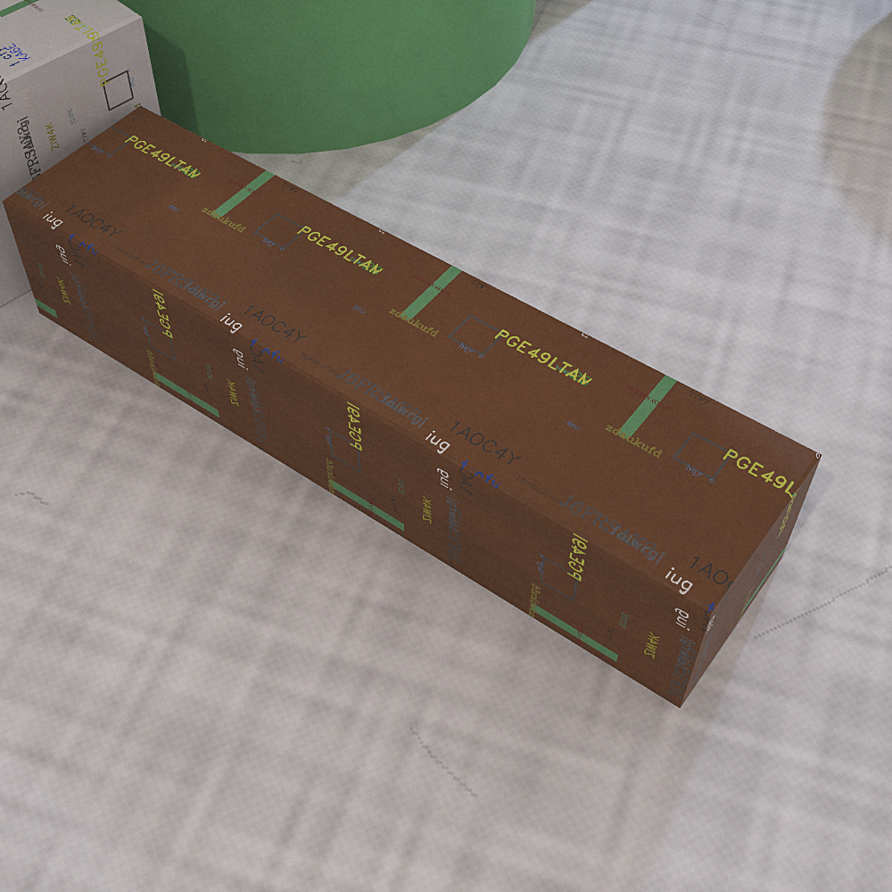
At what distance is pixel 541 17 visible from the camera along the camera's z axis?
0.433 metres

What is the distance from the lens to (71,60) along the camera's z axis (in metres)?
0.314

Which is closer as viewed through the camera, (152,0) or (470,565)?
(470,565)

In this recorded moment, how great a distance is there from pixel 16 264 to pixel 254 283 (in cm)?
8.3

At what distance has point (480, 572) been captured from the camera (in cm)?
28.6

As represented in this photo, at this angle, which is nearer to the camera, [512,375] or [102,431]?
[512,375]

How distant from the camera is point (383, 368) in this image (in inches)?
10.95

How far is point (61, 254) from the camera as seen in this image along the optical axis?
12.24 inches

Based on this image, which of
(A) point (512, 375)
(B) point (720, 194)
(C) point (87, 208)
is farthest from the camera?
(B) point (720, 194)

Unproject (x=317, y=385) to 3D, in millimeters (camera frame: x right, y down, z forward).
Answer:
(-28, -13, 277)

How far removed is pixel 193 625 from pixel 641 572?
102 millimetres

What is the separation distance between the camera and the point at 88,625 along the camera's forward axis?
0.283m

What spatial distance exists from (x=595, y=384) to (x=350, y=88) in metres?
0.144

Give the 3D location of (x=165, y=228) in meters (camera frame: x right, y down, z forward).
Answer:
(-0.067, -0.052, 0.305)

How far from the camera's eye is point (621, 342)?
1.112ft

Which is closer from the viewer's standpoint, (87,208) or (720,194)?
(87,208)

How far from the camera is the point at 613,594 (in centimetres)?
25.8

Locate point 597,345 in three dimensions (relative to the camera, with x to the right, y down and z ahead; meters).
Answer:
(0.033, -0.022, 0.283)

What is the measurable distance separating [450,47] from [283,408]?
0.473ft

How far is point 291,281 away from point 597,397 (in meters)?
0.076

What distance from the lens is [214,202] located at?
31.1 centimetres

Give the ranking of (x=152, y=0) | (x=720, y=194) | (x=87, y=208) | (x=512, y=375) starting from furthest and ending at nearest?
(x=720, y=194) > (x=152, y=0) > (x=87, y=208) > (x=512, y=375)

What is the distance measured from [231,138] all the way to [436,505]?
0.160 meters
